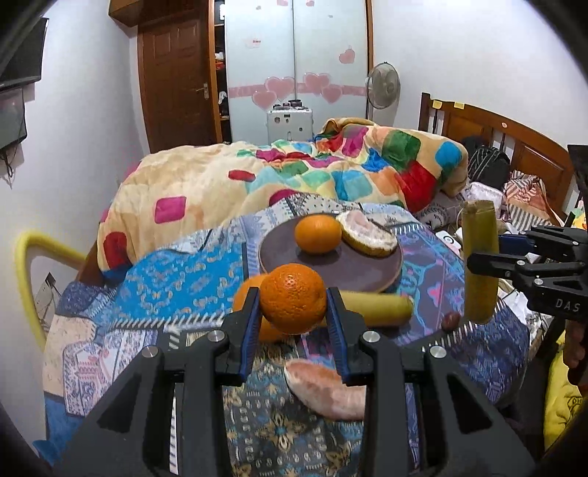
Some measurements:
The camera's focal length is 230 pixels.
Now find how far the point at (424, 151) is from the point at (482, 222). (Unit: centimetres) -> 60.2 cm.
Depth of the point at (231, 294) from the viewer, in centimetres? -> 26.7 cm.
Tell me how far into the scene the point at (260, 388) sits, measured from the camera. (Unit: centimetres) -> 16.8 cm.
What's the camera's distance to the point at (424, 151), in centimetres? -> 59.9 cm.
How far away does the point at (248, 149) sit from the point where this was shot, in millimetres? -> 899 mm.
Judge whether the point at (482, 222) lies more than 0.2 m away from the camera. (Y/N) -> N.
